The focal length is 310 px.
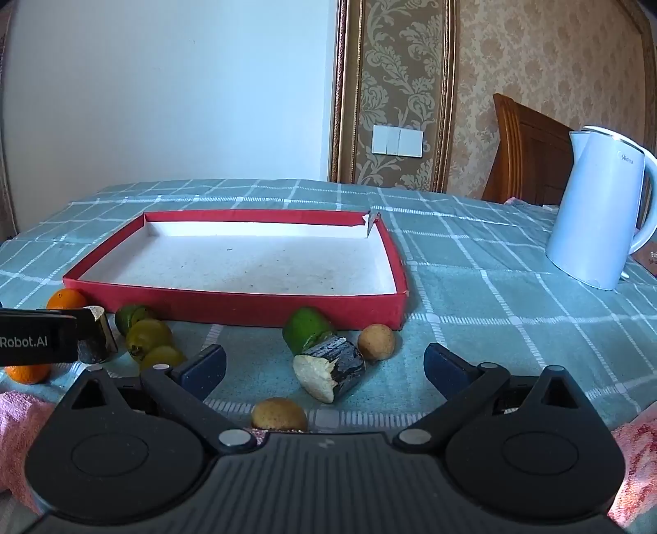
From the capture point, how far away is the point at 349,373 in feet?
0.562

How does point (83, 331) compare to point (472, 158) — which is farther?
point (472, 158)

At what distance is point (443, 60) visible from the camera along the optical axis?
77.3 cm

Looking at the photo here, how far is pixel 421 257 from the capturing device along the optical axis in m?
0.369

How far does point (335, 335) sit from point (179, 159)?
88.3 cm

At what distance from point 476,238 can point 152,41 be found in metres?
1.032

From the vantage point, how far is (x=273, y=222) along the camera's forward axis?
38.5 centimetres

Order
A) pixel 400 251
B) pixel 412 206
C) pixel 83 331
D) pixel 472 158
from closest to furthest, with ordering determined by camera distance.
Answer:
pixel 83 331 → pixel 400 251 → pixel 412 206 → pixel 472 158

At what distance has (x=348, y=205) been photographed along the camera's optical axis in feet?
1.727

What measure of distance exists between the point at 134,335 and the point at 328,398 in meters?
0.134

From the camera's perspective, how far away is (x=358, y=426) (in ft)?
0.533

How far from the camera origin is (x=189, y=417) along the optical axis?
6.1 cm

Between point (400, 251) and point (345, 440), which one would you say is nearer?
point (345, 440)

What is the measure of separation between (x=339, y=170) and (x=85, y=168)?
861 mm

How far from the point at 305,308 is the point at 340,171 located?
0.748 meters

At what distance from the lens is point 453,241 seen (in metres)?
0.424

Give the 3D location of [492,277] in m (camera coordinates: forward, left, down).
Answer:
(0.331, -0.201, 0.004)

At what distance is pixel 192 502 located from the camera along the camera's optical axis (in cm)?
3.6

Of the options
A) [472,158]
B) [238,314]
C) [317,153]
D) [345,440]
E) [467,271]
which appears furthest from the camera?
[472,158]

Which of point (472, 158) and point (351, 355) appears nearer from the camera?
point (351, 355)

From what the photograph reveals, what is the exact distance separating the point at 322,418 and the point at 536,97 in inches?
57.99

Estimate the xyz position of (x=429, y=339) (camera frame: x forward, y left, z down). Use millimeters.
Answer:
(234, -84, 53)

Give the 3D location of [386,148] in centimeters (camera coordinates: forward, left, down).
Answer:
(88.2, -18.7, -38.8)
